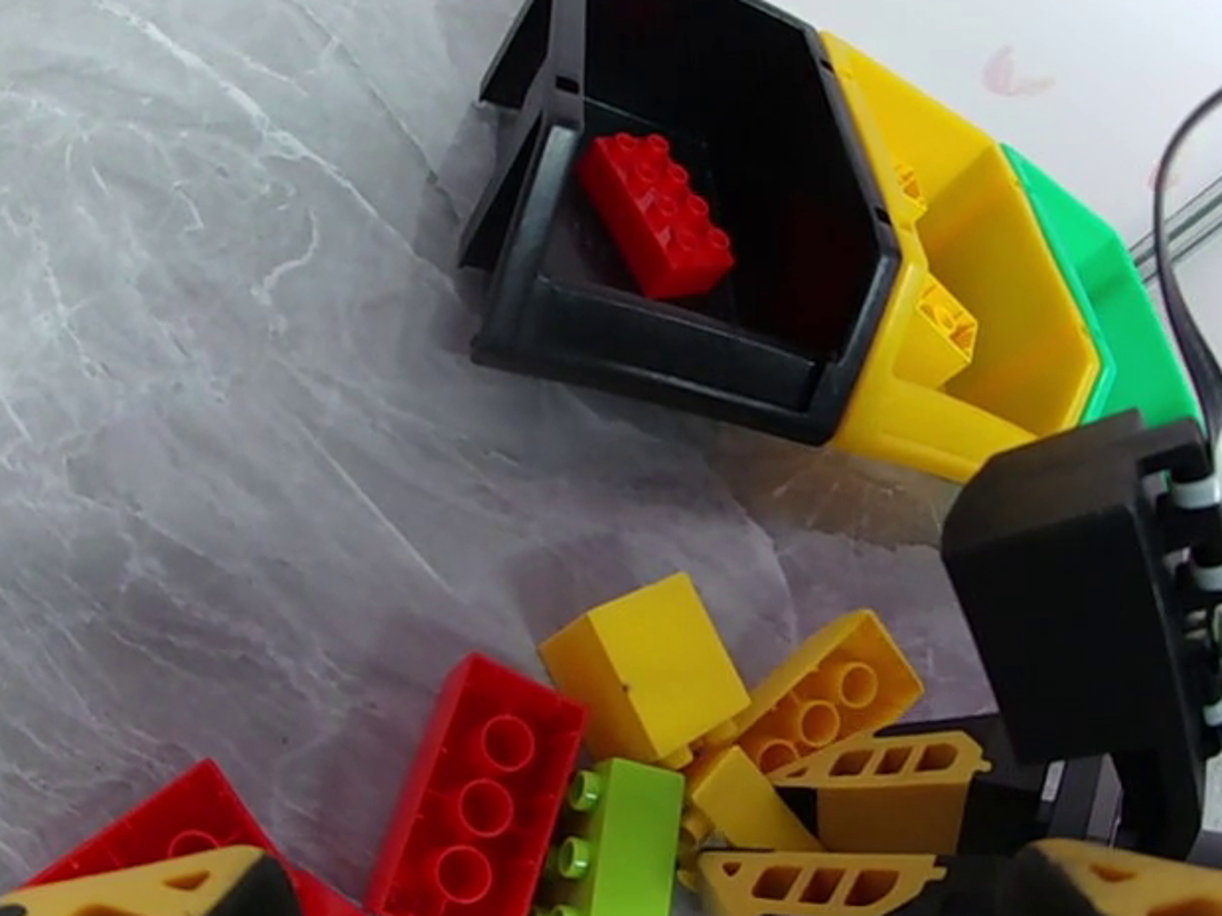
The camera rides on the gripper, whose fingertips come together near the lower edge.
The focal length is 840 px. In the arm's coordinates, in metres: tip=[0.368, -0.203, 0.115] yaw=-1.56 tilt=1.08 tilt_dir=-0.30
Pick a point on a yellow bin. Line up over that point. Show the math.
Yellow bin: at (964, 214)
Going straight down, the gripper lands at: (457, 903)
Error right in the image ≈ 0.206 m
Error up in the image ≈ 0.301 m
Image right, in the arm's axes = (cos(yaw), sin(yaw)) = (cos(-1.56), sin(-1.56)) = (0.011, -1.000)
Image up, in the arm's axes = (-sin(yaw), cos(yaw)) = (1.000, 0.011)
Move = error right · image right + error up · image up = 0.206 · (0.011, -1.000) + 0.301 · (1.000, 0.011) = (0.303, -0.203) m
Goal = tip + move = (0.368, -0.203) + (0.303, -0.203) = (0.671, -0.406) m
Length of the move = √(0.303² + (-0.203)²) = 0.365 m
Already lined up (within 0.02 m)? 0.365 ≥ 0.02, so no
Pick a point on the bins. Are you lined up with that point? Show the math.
Bins: at (836, 372)
Going straight down, the gripper lands at: (457, 903)
Error right in the image ≈ 0.097 m
Error up in the image ≈ 0.156 m
Image right, in the arm's axes = (cos(yaw), sin(yaw)) = (cos(-1.56), sin(-1.56)) = (0.011, -1.000)
Image up, in the arm's axes = (-sin(yaw), cos(yaw)) = (1.000, 0.011)
Move = error right · image right + error up · image up = 0.097 · (0.011, -1.000) + 0.156 · (1.000, 0.011) = (0.157, -0.095) m
Goal = tip + move = (0.368, -0.203) + (0.157, -0.095) = (0.525, -0.298) m
Length of the move = √(0.157² + (-0.095)²) = 0.184 m
Lined up (within 0.02 m)? 0.184 ≥ 0.02, so no
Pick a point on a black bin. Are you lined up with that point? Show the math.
Black bin: at (678, 362)
Going straight down, the gripper lands at: (457, 903)
Error right in the image ≈ 0.047 m
Error up in the image ≈ 0.148 m
Image right, in the arm's axes = (cos(yaw), sin(yaw)) = (cos(-1.56), sin(-1.56)) = (0.011, -1.000)
Image up, in the arm's axes = (-sin(yaw), cos(yaw)) = (1.000, 0.011)
Move = error right · image right + error up · image up = 0.047 · (0.011, -1.000) + 0.148 · (1.000, 0.011) = (0.149, -0.045) m
Goal = tip + move = (0.368, -0.203) + (0.149, -0.045) = (0.517, -0.248) m
Length of the move = √(0.149² + (-0.045)²) = 0.156 m
Lined up (within 0.02 m)? 0.156 ≥ 0.02, so no
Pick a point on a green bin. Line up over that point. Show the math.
Green bin: at (1122, 303)
Going straight down, the gripper lands at: (457, 903)
Error right in the image ≈ 0.327 m
Error up in the image ≈ 0.293 m
Image right, in the arm's axes = (cos(yaw), sin(yaw)) = (cos(-1.56), sin(-1.56)) = (0.011, -1.000)
Image up, in the arm's axes = (-sin(yaw), cos(yaw)) = (1.000, 0.011)
Move = error right · image right + error up · image up = 0.327 · (0.011, -1.000) + 0.293 · (1.000, 0.011) = (0.297, -0.324) m
Goal = tip + move = (0.368, -0.203) + (0.297, -0.324) = (0.665, -0.527) m
Length of the move = √(0.297² + (-0.324)²) = 0.440 m
Already lined up (within 0.02 m)? 0.440 ≥ 0.02, so no
